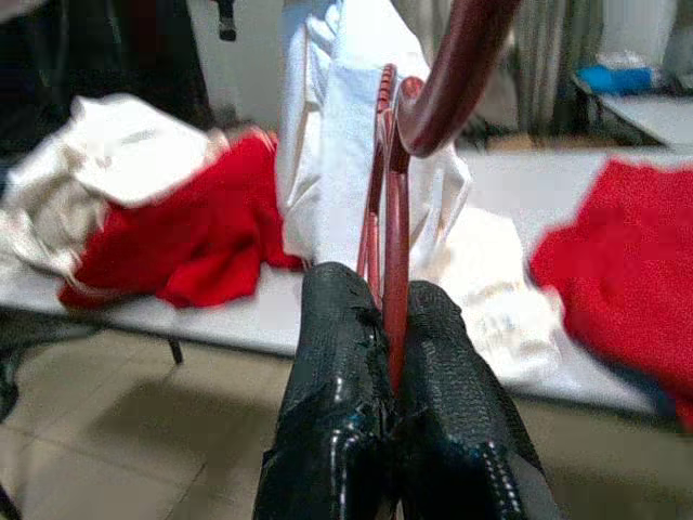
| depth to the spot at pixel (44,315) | 485 millimeters |
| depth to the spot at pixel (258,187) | 560 millimeters |
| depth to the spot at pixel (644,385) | 294 millimeters |
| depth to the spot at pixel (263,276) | 474 millimeters |
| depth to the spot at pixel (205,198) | 499 millimeters |
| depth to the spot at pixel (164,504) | 1002 millimeters |
